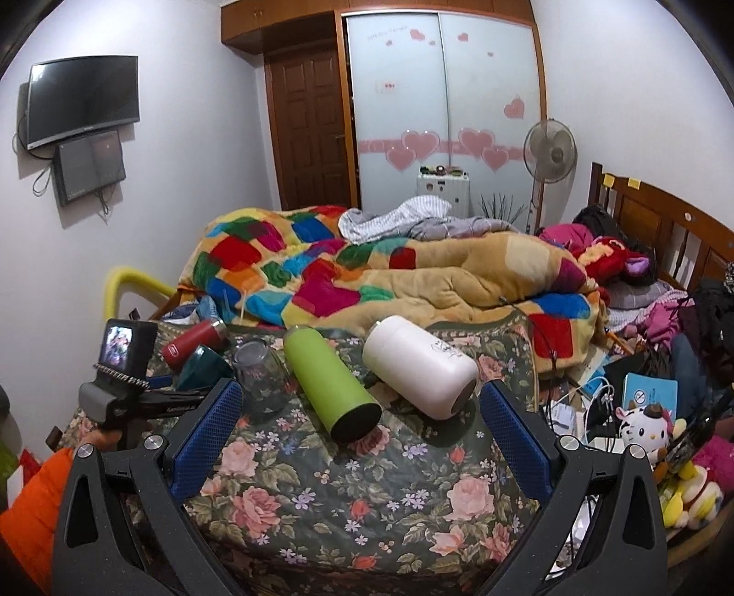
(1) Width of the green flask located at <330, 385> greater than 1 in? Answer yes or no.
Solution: yes
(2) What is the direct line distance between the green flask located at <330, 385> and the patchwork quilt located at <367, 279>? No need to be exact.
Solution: Somewhere around 19 in.
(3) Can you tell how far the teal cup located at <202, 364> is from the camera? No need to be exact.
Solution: It's roughly 13 in from the lens.
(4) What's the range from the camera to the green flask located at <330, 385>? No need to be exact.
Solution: Maybe 12 in.
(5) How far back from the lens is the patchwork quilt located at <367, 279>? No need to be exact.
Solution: I'd estimate 30 in.
